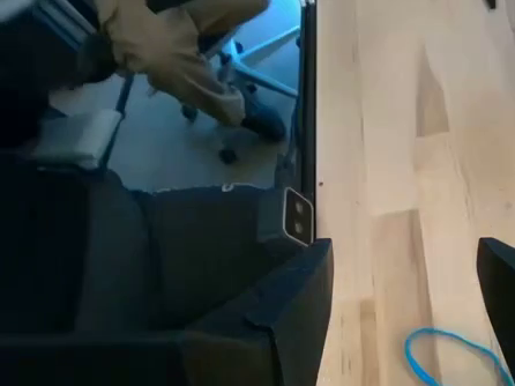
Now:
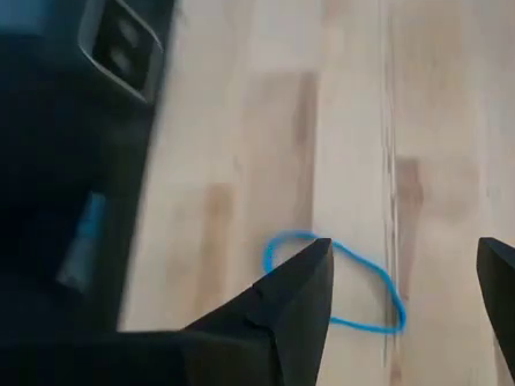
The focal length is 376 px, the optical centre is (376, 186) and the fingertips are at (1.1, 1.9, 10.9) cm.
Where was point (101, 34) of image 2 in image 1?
[287, 215]
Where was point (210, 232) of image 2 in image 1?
[364, 333]
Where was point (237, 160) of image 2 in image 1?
[374, 279]
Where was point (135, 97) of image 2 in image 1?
[304, 246]
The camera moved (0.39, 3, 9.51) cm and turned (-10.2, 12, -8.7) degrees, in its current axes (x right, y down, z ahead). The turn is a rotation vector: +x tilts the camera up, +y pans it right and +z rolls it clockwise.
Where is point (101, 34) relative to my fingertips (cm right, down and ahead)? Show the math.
In image 1: (287, 215)
Lens distortion: small
With the camera's turn undone = (287, 215) rotated by (10.2, -12, 8.7) degrees = (199, 126)
Shift in x = 199 - 101 = 98 px
Pixels from centre = 199 - 376 = -177 px
Depth = (focal length * move right - pixels from centre * move ahead) / shift = (376 * 0.39 - (-177) * 9.51) / 98 = (146.64 - (-1683.27)) / 98 = 1829.91 / 98 = 18.7 cm
Right of the camera: about -13.9 cm
Down from the camera: about -7.7 cm
Offset = (right, down, depth) - fingertips = (-13.9, -7.7, 18.7) - (1.1, 1.9, 10.9) = (-15.0, -9.6, 7.8) cm
Is that point where the fingertips would close? no
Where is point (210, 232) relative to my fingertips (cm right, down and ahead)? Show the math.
In image 1: (364, 333)
Lens distortion: small
With the camera's turn undone = (364, 333) rotated by (10.2, -12, 8.7) degrees = (269, 254)
Shift in x = 269 - 210 = 59 px
Pixels from centre = 269 - 376 = -107 px
Depth = (focal length * move right - pixels from centre * move ahead) / shift = (376 * 0.39 - (-107) * 9.51) / 59 = (146.64 - (-1017.57)) / 59 = 1164.21 / 59 = 19.7 cm
Right of the camera = (x - centre x) * depth / focal length = (210 - 376) * 19.7 / 376 = -8.7 cm
Down from the camera = (y - centre y) * depth / focal length = (232 - 186) * 19.7 / 376 = 2.4 cm
Offset = (right, down, depth) - fingertips = (-8.7, 2.4, 19.7) - (1.1, 1.9, 10.9) = (-9.8, 0.5, 8.8) cm
Is that point where the fingertips would close? no
